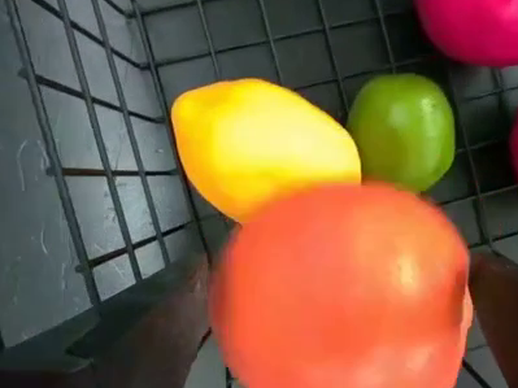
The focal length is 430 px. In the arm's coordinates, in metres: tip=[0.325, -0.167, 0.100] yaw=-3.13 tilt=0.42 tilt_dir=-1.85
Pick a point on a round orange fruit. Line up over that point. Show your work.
Round orange fruit: pixel (342, 309)
Where the gripper would land: (350, 278)
Error right in the image ≈ -0.003 m
Error up in the image ≈ -0.007 m
Image right, in the arm's axes = (cos(yaw), sin(yaw)) = (cos(-3.13), sin(-3.13)) = (-1.000, -0.012)
Image up, in the arm's axes = (-sin(yaw), cos(yaw)) = (0.012, -1.000)
Move = error right × image right + error up × image up = -0.003 × (-1.000, -0.012) + (-0.007) × (0.012, -1.000) = (0.003, 0.007) m
Target = tip + move = (0.325, -0.167) + (0.003, 0.007) = (0.328, -0.160) m
Distance to move = √(0.003² + 0.007²) = 0.008 m
Lined up to begin with (within 0.02 m)? 0.008 < 0.02, so yes
